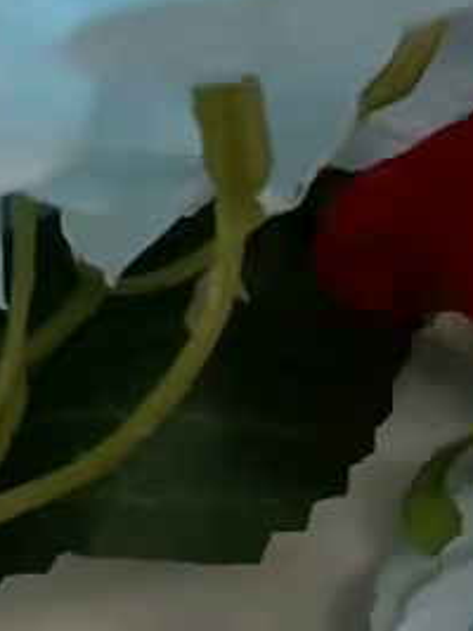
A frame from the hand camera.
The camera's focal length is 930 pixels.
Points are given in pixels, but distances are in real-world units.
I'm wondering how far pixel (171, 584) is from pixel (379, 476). Approx. 3.2 cm.
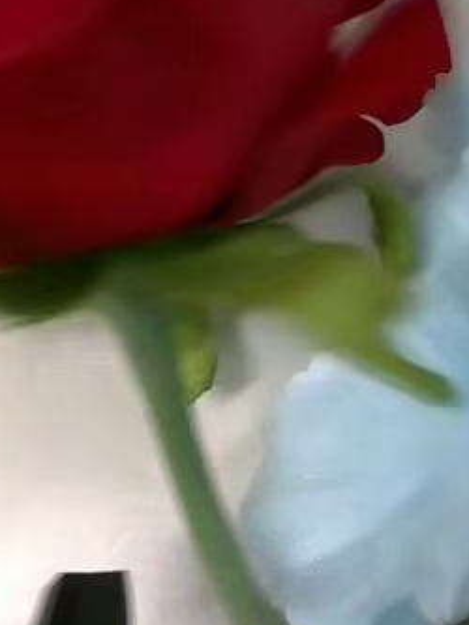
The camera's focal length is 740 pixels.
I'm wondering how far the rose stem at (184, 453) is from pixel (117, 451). Approx. 1.2 cm.
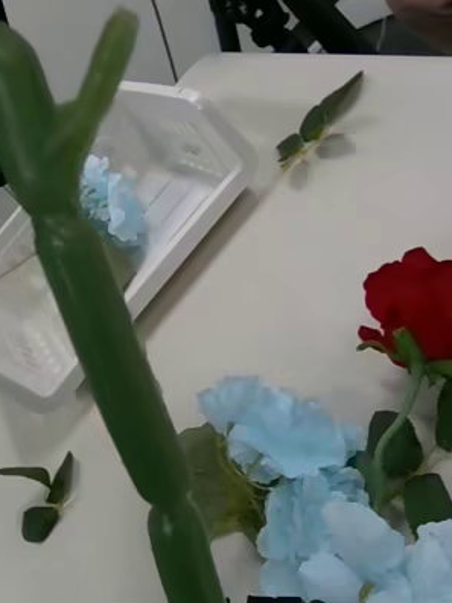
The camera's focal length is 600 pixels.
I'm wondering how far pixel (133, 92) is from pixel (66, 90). Approx. 163.3 cm.
